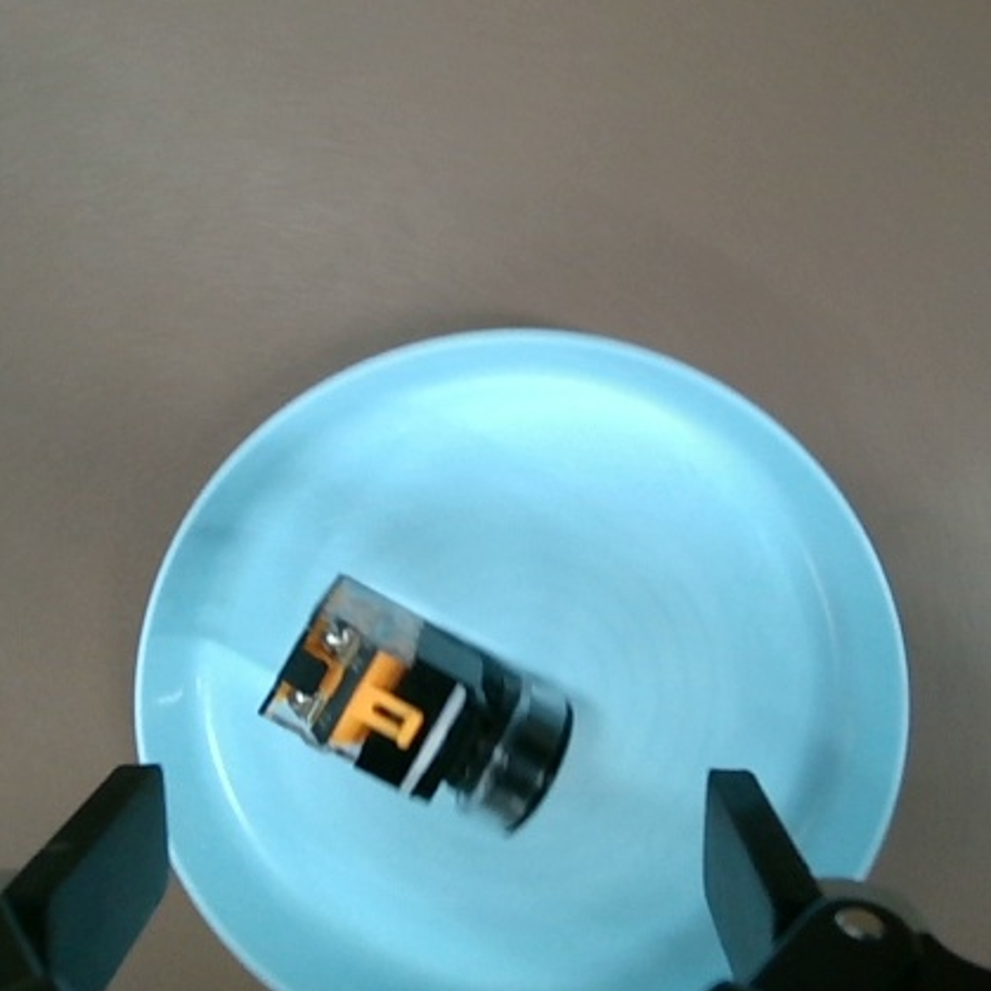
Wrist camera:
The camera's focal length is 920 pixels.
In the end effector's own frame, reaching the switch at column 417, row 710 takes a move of 0.6 centimeters to the left, 0.6 centimeters up and 4.0 centimeters forward.
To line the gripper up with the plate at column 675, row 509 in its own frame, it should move 5.6 centimeters to the right and 4.7 centimeters up.
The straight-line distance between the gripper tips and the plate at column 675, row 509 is 10.0 centimeters.
